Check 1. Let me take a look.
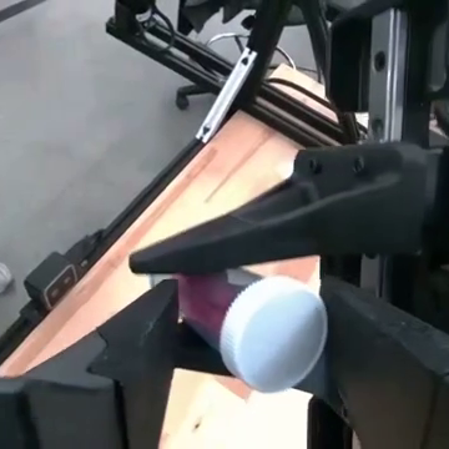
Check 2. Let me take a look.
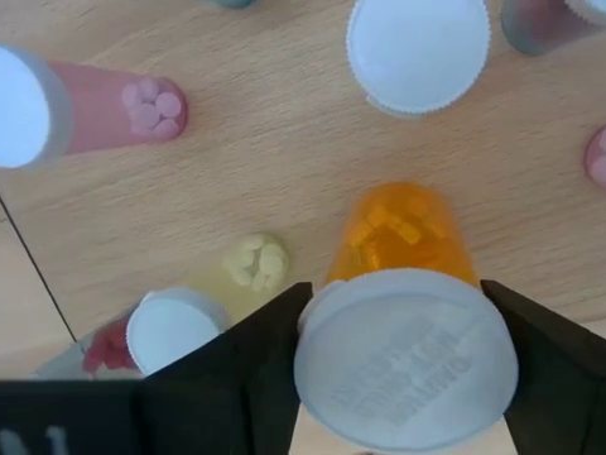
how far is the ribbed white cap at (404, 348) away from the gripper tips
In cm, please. 3.3cm
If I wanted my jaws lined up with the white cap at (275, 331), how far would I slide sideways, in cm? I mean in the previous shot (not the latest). Right by 0.4cm
